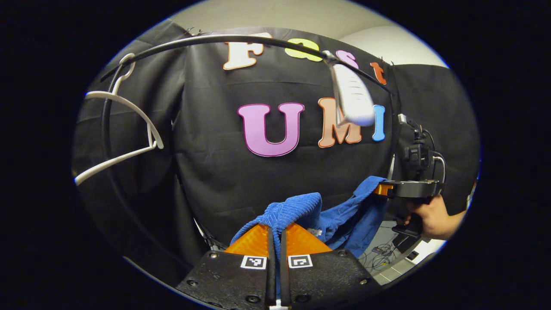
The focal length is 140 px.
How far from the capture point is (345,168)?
73.2 centimetres

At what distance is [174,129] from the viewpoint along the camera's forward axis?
50.8 cm

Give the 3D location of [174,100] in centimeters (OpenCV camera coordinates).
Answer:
(-45.1, -29.2, 44.4)

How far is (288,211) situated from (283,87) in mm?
641

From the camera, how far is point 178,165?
21.36 inches

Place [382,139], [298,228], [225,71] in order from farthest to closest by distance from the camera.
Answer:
[382,139] → [225,71] → [298,228]

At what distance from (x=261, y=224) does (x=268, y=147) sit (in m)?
0.555

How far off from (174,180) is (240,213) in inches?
15.49

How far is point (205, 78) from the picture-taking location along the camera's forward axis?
50.1cm

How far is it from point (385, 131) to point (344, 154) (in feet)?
1.609

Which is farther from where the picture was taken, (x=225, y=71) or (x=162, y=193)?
(x=225, y=71)

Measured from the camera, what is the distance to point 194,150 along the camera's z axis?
56.1cm

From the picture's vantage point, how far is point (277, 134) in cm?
65.7

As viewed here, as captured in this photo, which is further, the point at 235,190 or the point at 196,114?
the point at 235,190

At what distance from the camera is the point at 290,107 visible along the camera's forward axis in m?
0.624

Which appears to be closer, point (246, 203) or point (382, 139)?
point (246, 203)

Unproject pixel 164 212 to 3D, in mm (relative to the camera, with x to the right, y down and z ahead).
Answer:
(-471, 262, 398)

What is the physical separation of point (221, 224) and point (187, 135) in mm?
565

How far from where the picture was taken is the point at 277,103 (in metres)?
0.608

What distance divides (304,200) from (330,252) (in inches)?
3.25

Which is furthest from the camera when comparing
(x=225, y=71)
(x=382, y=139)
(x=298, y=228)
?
(x=382, y=139)

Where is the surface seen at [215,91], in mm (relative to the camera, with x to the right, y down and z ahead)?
(-283, -357, 534)

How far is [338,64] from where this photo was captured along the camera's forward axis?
0.690ft
